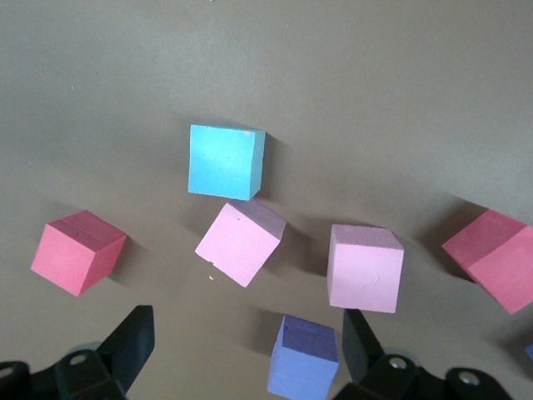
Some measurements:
A tight bounding box around the pink block at 80,246 must grow to also include the purple-blue block at 304,364. Which side edge has to be pushed outward, the right or left one?
Answer:
right
In image coordinates where y increases downward, which object has the bigger y value: the purple-blue block at 304,364 or the purple block at 365,253?
Answer:
the purple-blue block
Which way should I push the red block at 493,249 to get it closer to the purple block at 365,253: left or right, from the camera's view?
Answer:
left
Which side of the purple-blue block at 304,364 is the midpoint between the purple-blue block at 304,364 and the pink block at 80,246, right or left?
Answer:
left
